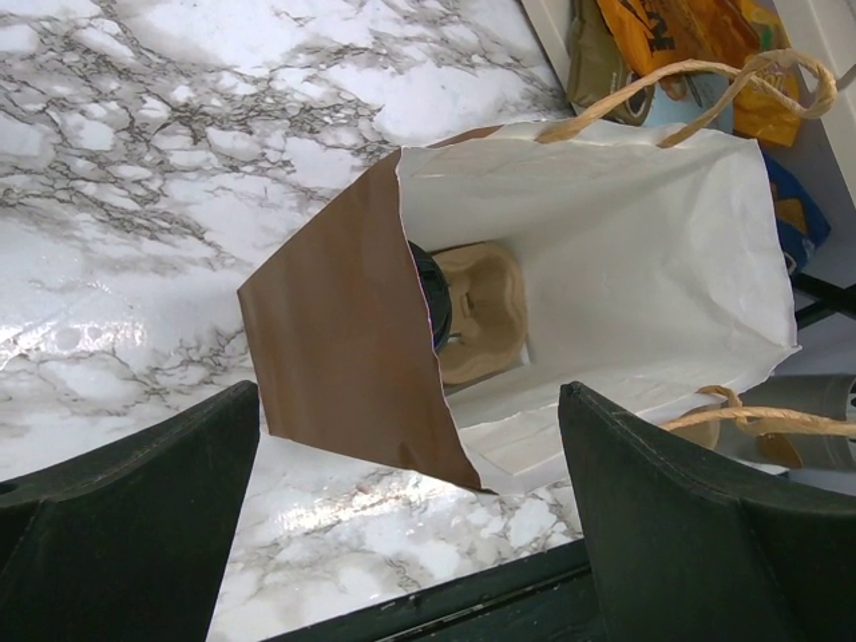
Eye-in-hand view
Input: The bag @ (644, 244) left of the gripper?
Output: No
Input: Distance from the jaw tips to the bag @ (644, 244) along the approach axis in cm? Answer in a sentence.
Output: The fingertips would come level with the bag @ (644, 244) after a forward move of 17.1 cm.
